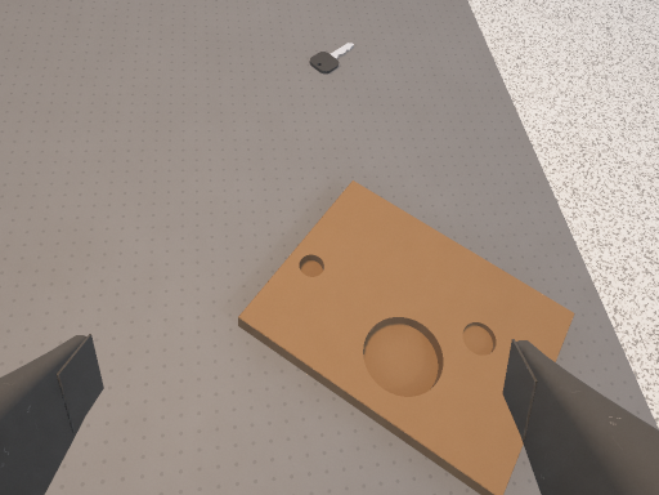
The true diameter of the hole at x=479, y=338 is 23mm.
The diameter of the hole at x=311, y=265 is 17mm.
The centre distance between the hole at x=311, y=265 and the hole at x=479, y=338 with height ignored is 118mm.
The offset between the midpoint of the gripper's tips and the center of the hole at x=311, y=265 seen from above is 122mm.
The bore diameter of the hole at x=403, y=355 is 51mm.
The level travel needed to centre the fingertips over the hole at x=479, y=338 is 150mm.
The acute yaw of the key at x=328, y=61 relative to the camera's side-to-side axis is 48 deg.
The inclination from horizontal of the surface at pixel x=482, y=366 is 0 deg.
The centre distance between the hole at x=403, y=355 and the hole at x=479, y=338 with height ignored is 53mm.
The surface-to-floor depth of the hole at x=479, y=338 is 5mm.
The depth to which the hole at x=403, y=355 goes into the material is 10mm.
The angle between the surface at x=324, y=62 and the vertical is 89 deg.
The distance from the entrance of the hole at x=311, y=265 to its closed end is 8mm.
